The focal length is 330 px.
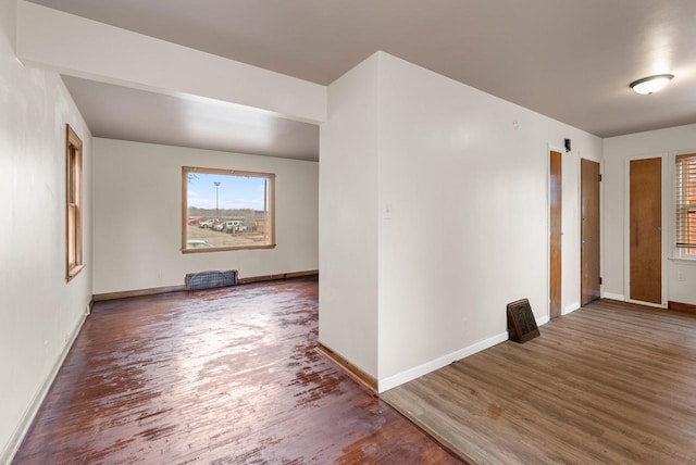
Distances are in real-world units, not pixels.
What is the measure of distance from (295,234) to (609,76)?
5.78 meters

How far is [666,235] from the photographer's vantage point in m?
4.64

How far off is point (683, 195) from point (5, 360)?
7.13 metres

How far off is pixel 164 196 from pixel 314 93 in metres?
4.07

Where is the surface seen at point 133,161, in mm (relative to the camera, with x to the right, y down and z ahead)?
(-3584, -1189, 5473)

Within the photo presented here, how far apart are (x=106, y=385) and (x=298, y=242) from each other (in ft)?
16.1

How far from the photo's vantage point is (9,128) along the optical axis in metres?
1.82

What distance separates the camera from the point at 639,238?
4.88 meters

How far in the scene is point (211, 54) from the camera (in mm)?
2471

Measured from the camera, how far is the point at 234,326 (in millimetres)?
3996

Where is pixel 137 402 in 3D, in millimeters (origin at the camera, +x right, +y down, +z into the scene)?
(-1509, 1220, 2352)

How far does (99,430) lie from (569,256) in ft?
17.1

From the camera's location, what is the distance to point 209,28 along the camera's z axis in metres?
2.14

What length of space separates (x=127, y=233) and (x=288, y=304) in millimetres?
3001

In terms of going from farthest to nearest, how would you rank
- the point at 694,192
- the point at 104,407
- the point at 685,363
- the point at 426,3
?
the point at 694,192
the point at 685,363
the point at 104,407
the point at 426,3

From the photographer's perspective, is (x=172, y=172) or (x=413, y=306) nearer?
(x=413, y=306)

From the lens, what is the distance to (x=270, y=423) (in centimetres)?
212

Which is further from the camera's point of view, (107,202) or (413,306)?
(107,202)

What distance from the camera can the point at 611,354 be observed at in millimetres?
3131

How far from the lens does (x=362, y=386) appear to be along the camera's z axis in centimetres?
257

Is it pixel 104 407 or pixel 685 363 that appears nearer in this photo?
pixel 104 407

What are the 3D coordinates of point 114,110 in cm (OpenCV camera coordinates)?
(-270, -142, 379)

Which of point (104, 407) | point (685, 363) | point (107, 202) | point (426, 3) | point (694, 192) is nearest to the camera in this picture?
point (426, 3)
